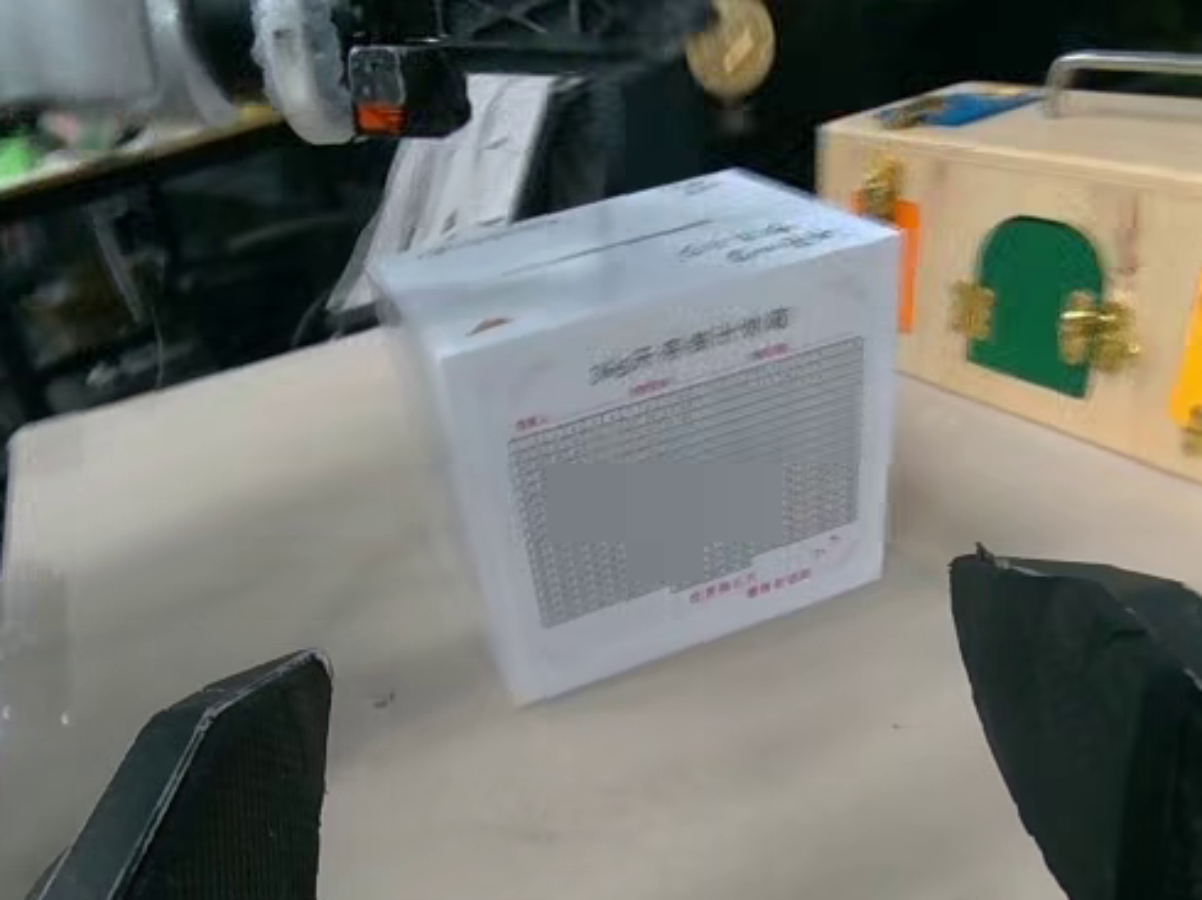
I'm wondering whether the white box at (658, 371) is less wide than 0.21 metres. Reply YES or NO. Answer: YES
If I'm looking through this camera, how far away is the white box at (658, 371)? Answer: 0.319 metres
